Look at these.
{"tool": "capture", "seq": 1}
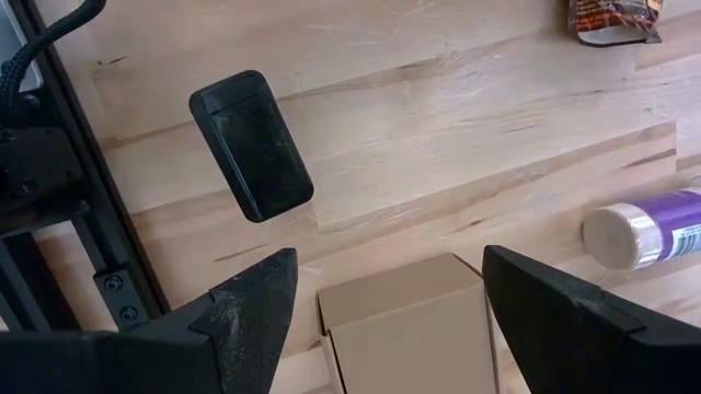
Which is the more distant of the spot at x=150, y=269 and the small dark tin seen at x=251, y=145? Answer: the spot at x=150, y=269
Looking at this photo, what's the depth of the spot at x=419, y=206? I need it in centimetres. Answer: roughly 25.1 centimetres
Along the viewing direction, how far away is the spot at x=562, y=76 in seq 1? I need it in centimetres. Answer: roughly 24.8 centimetres
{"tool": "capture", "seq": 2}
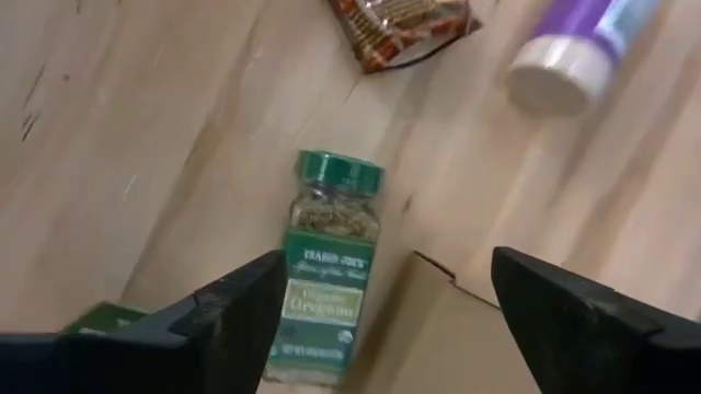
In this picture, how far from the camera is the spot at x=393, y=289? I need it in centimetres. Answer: roughly 21.0 centimetres
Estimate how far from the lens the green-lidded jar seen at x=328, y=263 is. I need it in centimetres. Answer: roughly 16.1 centimetres
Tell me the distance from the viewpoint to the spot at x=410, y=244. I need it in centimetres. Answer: roughly 21.3 centimetres
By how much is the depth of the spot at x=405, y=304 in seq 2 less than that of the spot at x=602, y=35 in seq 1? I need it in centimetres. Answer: 5.0 centimetres
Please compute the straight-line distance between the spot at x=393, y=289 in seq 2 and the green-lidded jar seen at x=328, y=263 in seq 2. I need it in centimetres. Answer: roughly 6.5 centimetres
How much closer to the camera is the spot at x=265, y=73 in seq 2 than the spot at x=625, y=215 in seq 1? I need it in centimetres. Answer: 5.8 centimetres
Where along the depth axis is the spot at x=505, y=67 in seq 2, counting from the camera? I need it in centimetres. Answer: roughly 21.2 centimetres
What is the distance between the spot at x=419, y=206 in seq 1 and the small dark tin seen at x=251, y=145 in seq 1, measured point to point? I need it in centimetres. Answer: roughly 14.2 centimetres
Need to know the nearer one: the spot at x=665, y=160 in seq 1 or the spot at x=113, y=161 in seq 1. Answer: the spot at x=113, y=161 in seq 1
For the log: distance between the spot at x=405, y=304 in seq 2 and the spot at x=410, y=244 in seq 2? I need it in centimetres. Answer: roughly 3.8 centimetres
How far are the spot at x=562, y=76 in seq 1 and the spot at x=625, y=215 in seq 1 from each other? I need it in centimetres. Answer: roughly 10.6 centimetres
